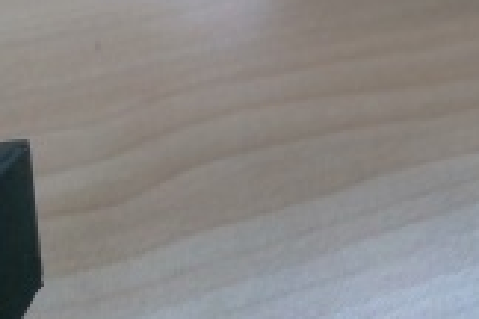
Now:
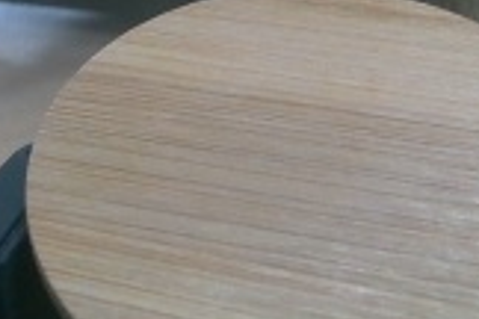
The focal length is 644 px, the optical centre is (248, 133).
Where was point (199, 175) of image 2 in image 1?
out of view
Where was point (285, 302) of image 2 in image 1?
out of view
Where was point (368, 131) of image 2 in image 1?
out of view
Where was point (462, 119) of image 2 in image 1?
out of view
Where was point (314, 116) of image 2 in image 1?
out of view
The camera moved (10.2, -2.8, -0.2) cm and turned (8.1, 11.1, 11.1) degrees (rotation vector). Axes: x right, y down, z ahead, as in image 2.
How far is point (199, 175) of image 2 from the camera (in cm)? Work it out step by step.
Same point in image 1: out of view, so can't triangulate
Estimated depth ≈ 6.5 cm
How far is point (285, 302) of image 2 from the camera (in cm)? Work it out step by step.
Same point in image 1: out of view, so can't triangulate
Estimated depth ≈ 5.7 cm
